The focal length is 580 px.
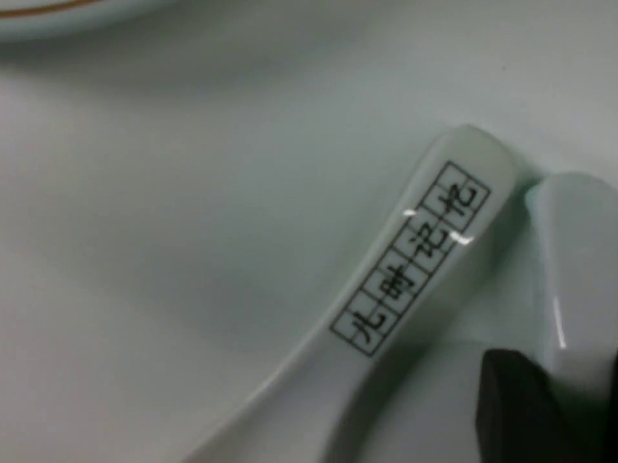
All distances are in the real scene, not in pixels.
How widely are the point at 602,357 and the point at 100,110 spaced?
108 mm

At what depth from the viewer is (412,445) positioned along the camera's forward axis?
0.406 ft

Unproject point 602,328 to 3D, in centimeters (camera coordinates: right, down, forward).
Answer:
(5.3, 1.7, 10.2)

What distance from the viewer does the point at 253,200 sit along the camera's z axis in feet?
0.401

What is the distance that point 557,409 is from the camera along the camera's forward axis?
9.0 cm

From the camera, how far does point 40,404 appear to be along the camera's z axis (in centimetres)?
12.8

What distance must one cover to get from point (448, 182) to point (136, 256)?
66 mm

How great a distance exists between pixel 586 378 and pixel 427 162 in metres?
0.049

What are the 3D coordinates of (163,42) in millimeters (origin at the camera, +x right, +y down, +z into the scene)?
(-29, -38, 121)

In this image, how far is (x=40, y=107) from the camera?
0.123 meters

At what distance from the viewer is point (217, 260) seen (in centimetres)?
12.4

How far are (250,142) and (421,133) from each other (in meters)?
0.035

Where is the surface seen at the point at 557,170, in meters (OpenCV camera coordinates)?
(0.051, -0.013, 0.118)

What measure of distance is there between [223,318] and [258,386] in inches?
0.63

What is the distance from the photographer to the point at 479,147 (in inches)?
4.48

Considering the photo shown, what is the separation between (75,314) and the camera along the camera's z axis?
126 millimetres

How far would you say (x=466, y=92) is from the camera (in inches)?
4.65

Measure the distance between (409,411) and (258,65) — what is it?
7.9 centimetres
